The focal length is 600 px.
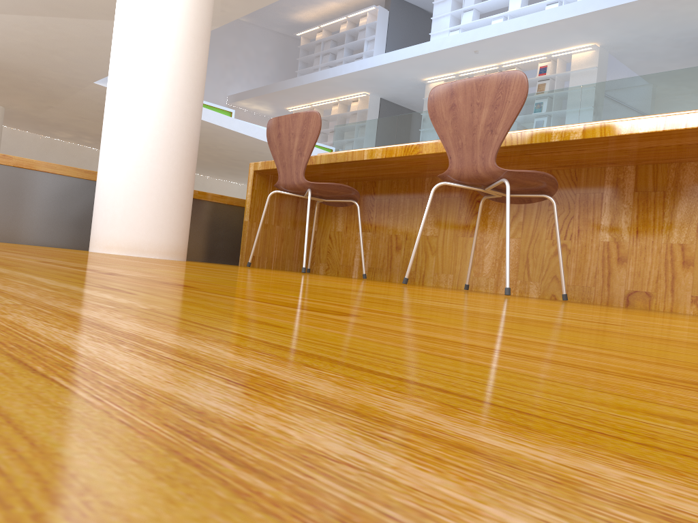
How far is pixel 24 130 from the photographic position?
41.5 feet

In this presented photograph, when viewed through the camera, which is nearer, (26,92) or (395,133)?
(26,92)

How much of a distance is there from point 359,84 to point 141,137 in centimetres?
1111

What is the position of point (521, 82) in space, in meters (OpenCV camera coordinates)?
(0.53, -0.55, 1.84)

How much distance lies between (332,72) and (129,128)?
1085 centimetres

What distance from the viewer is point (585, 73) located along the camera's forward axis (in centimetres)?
1001

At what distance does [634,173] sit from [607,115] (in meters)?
6.93

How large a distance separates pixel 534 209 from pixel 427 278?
659 mm

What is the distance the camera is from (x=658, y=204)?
2.27 meters

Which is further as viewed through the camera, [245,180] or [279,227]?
[245,180]

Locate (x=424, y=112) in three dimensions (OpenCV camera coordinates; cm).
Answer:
(138, -272, 1106)

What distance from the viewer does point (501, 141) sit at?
190 cm

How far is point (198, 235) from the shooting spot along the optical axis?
3.53m

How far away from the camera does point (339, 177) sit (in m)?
3.39

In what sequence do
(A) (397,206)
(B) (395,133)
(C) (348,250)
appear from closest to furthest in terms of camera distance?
1. (A) (397,206)
2. (C) (348,250)
3. (B) (395,133)

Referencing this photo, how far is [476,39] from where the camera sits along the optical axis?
33.5 feet

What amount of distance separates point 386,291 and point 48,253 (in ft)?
2.25

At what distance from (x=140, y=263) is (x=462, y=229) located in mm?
2025

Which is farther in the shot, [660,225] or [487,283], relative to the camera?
[487,283]

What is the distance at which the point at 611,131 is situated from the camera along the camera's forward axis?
6.45 feet

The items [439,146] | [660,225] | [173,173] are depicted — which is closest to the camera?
[660,225]

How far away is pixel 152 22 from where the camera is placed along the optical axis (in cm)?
262

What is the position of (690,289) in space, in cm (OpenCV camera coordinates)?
(122, 10, 217)
